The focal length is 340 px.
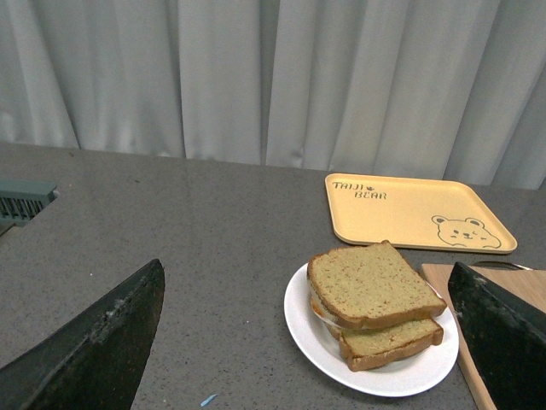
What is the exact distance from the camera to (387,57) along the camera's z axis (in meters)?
0.613

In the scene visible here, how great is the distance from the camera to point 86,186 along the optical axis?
2.174 ft

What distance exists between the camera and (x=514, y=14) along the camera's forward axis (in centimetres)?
58.9

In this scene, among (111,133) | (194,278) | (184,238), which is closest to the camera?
(194,278)

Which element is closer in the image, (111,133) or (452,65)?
(452,65)

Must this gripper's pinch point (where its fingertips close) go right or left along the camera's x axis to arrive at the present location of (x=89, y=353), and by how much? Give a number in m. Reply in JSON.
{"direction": "left", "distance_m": 0.045}

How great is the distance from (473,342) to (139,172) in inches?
28.29

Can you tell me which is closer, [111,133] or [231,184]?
[231,184]

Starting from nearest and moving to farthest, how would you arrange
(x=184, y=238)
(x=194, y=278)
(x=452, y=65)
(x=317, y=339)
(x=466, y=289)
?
(x=466, y=289)
(x=317, y=339)
(x=194, y=278)
(x=184, y=238)
(x=452, y=65)

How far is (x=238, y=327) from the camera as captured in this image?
403mm

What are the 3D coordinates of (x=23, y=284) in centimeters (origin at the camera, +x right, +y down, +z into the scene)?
(-32.8, 9.8, 44.4)

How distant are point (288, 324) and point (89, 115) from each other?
0.668m

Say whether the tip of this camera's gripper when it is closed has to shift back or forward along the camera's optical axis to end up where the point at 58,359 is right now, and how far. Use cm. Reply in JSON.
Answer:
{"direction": "back", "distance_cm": 4.0}

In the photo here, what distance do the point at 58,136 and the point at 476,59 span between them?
88.8cm

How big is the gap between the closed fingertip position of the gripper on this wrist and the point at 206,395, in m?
0.294

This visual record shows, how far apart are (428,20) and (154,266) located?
0.676 meters

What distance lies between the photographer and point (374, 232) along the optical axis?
581 mm

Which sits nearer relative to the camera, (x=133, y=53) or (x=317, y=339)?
(x=317, y=339)

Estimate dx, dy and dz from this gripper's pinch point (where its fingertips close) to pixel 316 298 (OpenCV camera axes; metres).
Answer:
(0.037, 0.075, 0.260)

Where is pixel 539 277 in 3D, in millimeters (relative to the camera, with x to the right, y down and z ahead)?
(391, 98, 494)

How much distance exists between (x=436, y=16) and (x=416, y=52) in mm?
61

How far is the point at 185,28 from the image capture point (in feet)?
2.043

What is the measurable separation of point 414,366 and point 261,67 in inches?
22.61

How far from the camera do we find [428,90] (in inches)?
25.62

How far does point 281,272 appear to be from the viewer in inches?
19.15

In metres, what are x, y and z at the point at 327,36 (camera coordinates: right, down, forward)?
(0.099, -0.315, 0.615)

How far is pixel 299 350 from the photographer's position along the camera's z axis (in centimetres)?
38.2
